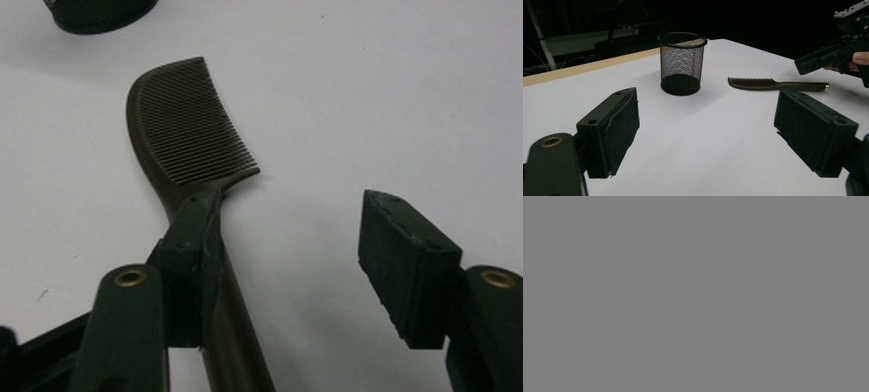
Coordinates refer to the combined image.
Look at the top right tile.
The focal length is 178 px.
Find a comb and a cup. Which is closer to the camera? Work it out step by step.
Comb: at (771, 84), depth ≈ 39.3 cm
Cup: at (682, 62), depth ≈ 30.8 cm
Compare the depths: 30.8 < 39.3
Closer to the camera: cup
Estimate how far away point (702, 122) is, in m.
0.288
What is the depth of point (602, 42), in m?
1.196
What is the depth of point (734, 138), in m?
0.262
